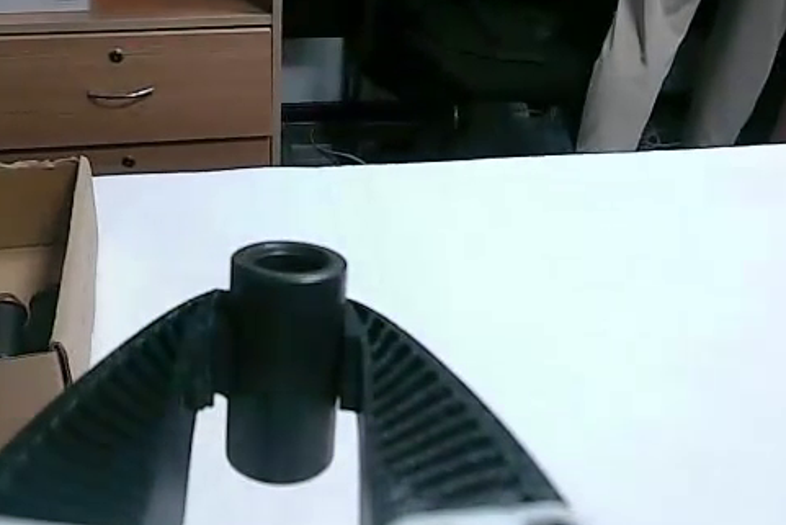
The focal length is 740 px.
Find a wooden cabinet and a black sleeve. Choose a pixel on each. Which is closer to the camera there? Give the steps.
Wooden cabinet: pixel (108, 61), depth ≈ 96.4 cm
Black sleeve: pixel (285, 380), depth ≈ 12.5 cm
Compare the depths: 12.5 < 96.4
Closer to the camera: black sleeve
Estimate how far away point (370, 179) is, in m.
0.428
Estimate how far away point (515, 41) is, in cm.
129.5
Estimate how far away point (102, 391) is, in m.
0.103
